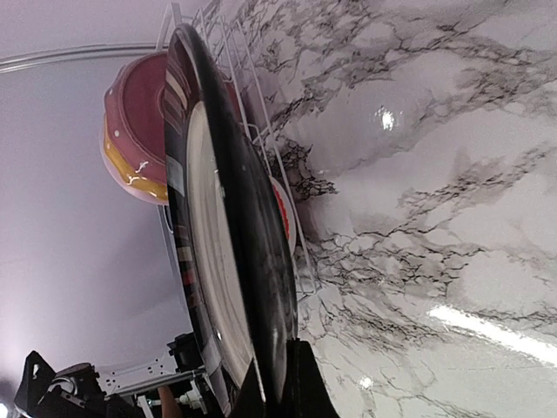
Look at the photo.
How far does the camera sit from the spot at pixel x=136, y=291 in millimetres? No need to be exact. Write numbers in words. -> seven hundred seventy-three millimetres
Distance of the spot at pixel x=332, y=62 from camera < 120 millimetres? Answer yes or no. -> no
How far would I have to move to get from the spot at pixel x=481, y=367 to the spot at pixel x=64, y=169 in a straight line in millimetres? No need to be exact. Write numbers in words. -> eight hundred seventy-six millimetres
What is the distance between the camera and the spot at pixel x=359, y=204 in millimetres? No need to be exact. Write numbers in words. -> two hundred sixty-two millimetres
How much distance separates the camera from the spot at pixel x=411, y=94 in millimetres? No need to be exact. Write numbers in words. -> one hundred ninety-five millimetres
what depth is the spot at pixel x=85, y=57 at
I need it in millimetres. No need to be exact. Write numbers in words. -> six hundred sixteen millimetres
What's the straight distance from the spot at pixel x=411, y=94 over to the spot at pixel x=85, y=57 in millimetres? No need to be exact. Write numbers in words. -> seven hundred ninety millimetres
